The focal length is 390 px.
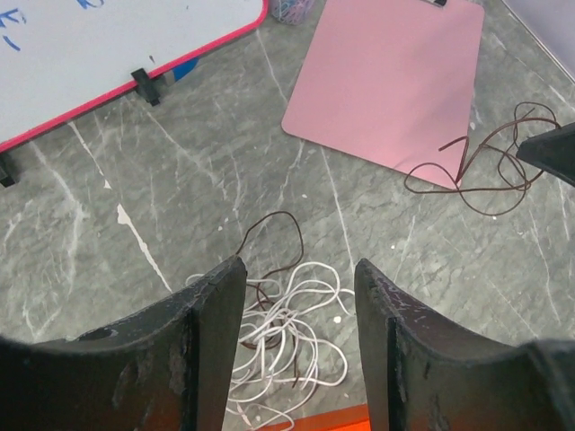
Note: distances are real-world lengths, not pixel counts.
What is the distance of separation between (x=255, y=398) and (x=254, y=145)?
0.250 m

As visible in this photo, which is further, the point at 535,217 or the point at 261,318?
the point at 535,217

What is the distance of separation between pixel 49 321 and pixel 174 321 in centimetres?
32.4

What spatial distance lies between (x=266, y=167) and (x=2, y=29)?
247 millimetres

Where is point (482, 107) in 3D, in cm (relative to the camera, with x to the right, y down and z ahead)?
(25.4, -14.1, 48.5)

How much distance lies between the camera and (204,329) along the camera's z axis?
9.3 cm

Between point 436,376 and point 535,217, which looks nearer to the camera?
point 436,376

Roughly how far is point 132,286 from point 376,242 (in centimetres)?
24.2

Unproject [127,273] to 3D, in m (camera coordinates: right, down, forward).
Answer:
(-0.146, 0.053, 0.365)

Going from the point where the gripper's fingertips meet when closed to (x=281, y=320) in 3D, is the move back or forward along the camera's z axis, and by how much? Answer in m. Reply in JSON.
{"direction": "forward", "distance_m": 0.219}

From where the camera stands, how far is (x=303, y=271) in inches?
15.19

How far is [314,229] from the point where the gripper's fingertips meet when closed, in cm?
25.4

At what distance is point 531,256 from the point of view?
42.2 cm

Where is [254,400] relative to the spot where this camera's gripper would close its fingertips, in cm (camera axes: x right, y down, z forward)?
(-3.3, 14.4, 19.3)

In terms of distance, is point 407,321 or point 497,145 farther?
point 497,145

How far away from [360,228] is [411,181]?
86mm

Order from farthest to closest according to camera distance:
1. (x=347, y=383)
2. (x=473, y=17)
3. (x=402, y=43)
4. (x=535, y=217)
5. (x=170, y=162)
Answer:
(x=473, y=17), (x=402, y=43), (x=535, y=217), (x=170, y=162), (x=347, y=383)

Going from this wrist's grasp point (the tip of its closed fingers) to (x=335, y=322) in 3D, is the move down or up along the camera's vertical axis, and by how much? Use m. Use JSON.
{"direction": "down", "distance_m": 0.086}

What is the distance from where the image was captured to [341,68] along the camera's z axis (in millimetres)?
473

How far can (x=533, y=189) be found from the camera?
17.87 inches

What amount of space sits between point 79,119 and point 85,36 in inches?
3.43

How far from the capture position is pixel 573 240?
0.437 meters

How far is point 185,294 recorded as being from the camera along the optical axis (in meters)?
0.103

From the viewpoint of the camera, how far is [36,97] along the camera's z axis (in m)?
0.359

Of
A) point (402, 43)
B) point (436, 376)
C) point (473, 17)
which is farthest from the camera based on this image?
point (473, 17)

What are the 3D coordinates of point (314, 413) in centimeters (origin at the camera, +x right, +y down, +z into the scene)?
(2.5, 17.7, 34.4)

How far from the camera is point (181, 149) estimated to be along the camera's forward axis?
1.354ft
